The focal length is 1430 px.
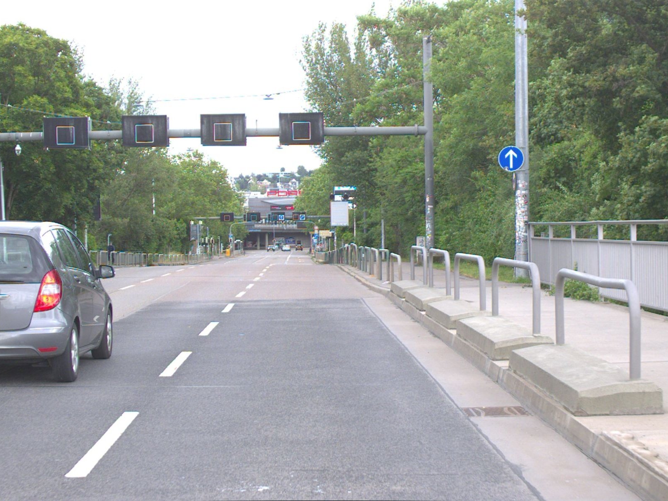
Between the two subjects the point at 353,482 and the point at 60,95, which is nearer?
the point at 353,482

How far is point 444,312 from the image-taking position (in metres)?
20.2

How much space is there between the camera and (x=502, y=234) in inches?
1760

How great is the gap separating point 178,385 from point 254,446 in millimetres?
3943

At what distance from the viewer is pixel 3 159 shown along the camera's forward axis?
7177 cm

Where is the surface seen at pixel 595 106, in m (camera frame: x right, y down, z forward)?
(5.07, -2.77, 27.79)

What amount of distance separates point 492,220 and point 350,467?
39647mm

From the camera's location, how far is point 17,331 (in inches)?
496

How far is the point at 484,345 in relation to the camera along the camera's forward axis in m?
15.5

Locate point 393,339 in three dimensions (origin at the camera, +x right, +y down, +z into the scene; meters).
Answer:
(0.80, 1.19, 19.23)

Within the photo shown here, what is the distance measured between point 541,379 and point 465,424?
1316 mm

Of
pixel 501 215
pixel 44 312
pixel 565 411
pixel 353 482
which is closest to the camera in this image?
pixel 353 482

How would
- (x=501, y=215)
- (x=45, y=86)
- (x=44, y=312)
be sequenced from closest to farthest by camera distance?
(x=44, y=312) → (x=501, y=215) → (x=45, y=86)

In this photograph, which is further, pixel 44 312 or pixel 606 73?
pixel 606 73

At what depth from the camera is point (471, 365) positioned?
15410 millimetres

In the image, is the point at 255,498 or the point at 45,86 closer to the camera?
the point at 255,498

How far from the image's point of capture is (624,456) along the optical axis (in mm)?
8549

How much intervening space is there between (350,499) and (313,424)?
2994 millimetres

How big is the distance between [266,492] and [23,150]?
65090 mm

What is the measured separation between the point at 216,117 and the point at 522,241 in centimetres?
2009

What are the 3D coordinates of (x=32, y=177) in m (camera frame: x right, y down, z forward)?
(-15.12, -3.64, 71.55)

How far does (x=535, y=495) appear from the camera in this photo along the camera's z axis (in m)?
8.07

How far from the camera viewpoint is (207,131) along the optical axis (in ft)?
190
